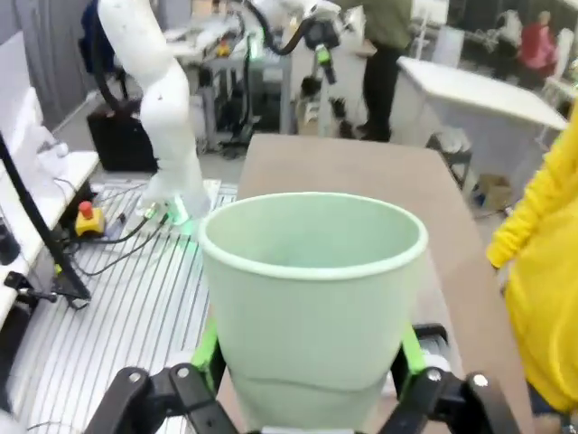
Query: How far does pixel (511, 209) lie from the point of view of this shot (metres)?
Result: 2.017 metres
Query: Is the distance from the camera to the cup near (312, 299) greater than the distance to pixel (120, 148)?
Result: no
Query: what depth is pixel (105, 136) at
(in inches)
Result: 79.5 inches
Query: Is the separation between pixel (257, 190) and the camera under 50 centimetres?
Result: no
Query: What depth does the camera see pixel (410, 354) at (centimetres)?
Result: 10.3 centimetres
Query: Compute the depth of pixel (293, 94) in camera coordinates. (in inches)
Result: 104.8 inches
